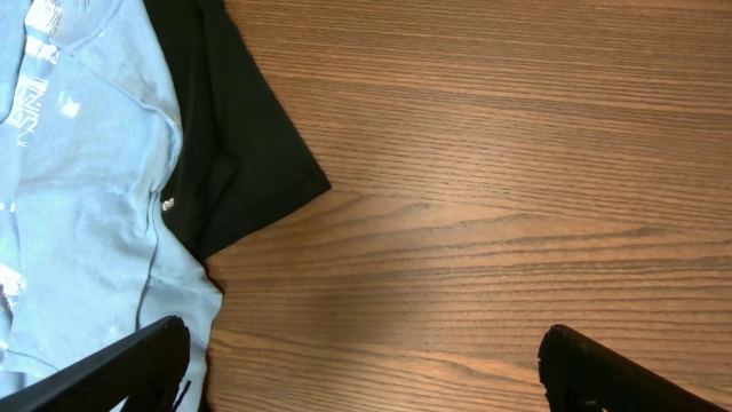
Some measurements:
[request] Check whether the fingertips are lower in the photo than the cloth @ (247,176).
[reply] yes
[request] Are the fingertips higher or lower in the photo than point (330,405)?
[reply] higher
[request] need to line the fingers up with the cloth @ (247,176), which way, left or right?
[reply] left
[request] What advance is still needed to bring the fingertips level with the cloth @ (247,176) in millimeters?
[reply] 208
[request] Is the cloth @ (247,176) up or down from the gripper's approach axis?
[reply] down
